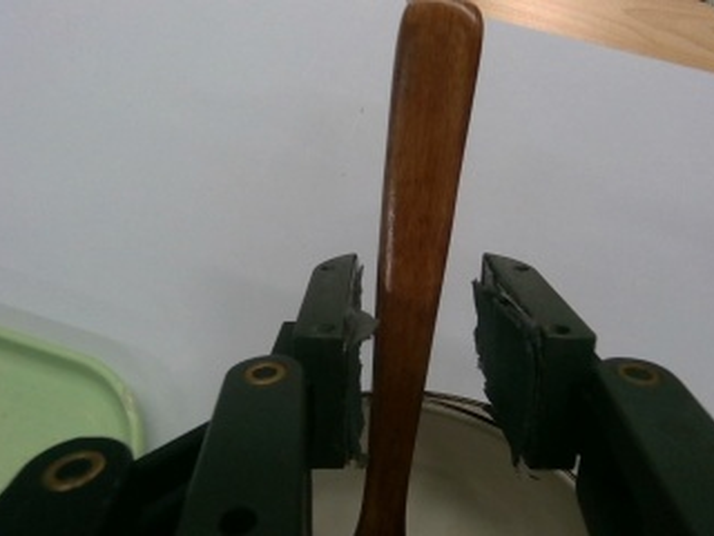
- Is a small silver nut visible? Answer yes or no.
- no
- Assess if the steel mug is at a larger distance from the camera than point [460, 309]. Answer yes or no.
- I can't find the steel mug in this picture.
- I need to know which is nearer the camera, the wooden handle or point [112, 130].
- That would be the wooden handle.
